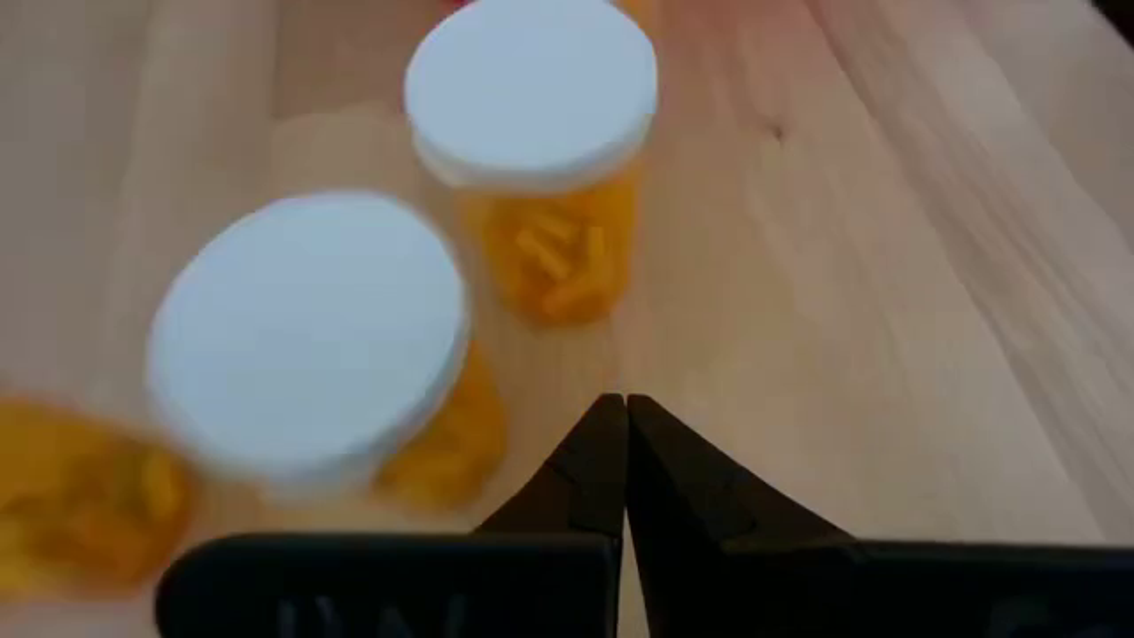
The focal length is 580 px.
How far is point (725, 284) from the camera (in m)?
0.159
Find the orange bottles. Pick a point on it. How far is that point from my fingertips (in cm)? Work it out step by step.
Where the fingertips would meet: pixel (625, 424), depth ≈ 11.0 cm
Orange bottles: pixel (310, 346), depth ≈ 7.9 cm
Ahead = object depth − fingertip depth = 7.9 − 11.0 = -3.1 cm
Right of the fingertips ≈ -4.6 cm
Down from the fingertips ≈ -1.6 cm
Straight-line distance = √(ahead² + right² + down²) = √((-3.1)² + (-4.6)² + (-1.6)²) = 5.8 cm
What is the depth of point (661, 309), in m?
0.157
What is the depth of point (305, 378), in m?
0.076
